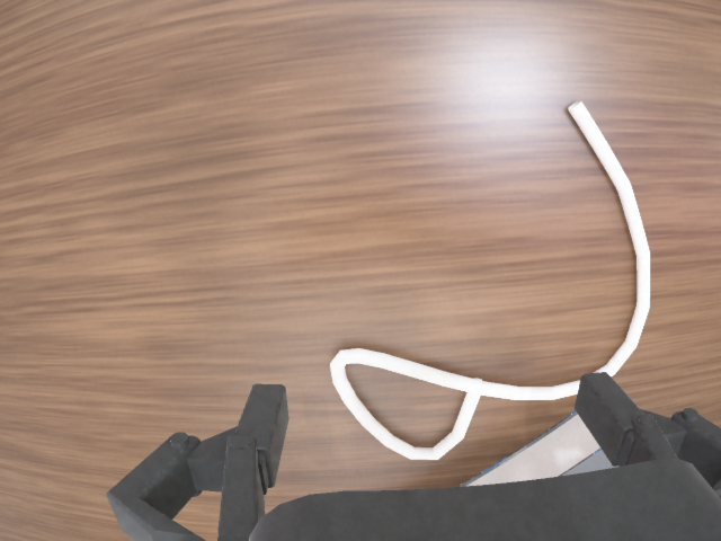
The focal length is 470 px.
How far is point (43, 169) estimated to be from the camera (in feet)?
0.559

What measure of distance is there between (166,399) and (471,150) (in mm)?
174

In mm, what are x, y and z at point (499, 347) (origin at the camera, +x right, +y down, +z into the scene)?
(58, 32, 190)

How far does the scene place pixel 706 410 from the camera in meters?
0.201

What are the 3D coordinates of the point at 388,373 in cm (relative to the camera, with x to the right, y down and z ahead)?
(1.2, 4.4, 19.5)

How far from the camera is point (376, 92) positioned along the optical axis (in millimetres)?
159

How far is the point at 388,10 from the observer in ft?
0.489

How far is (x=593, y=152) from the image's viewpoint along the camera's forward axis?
0.532ft

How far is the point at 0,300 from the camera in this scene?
192 millimetres

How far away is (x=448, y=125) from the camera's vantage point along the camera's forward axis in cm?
16.2

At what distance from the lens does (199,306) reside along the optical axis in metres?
0.188

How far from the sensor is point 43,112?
162 mm

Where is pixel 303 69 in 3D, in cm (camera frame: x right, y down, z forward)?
(-2.1, -7.2, 15.7)

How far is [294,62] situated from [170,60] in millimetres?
48
